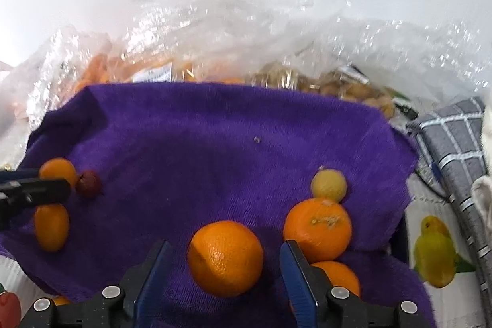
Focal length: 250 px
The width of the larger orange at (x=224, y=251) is 3.9 cm.
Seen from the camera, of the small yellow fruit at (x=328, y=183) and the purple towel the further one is the purple towel.
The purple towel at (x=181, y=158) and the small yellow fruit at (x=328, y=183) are 12.1 cm apart.
